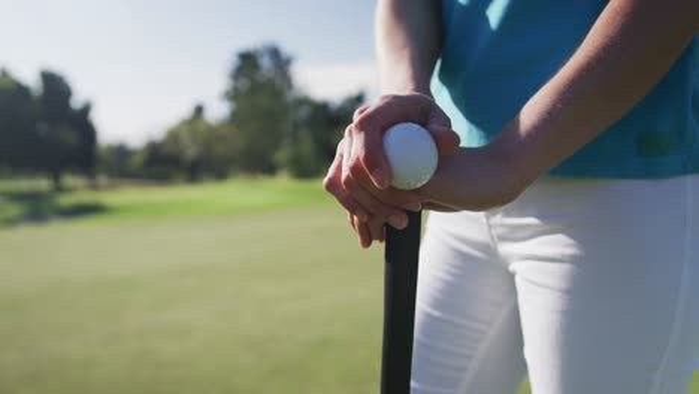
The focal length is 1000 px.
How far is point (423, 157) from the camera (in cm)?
63.5
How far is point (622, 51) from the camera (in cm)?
64.9
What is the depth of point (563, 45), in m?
0.76
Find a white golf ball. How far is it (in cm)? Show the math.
Position in the image: (409, 155)
Edges: (405, 123), (414, 188)
Size in pixels = sqrt((414 - 405)^2 + (188 - 123)^2) = 66 px
Physical size ≈ 4.2 cm
Depth = focal length * physical size / size in pixels = 1000 * 4.2 / 66 = 63.6 cm
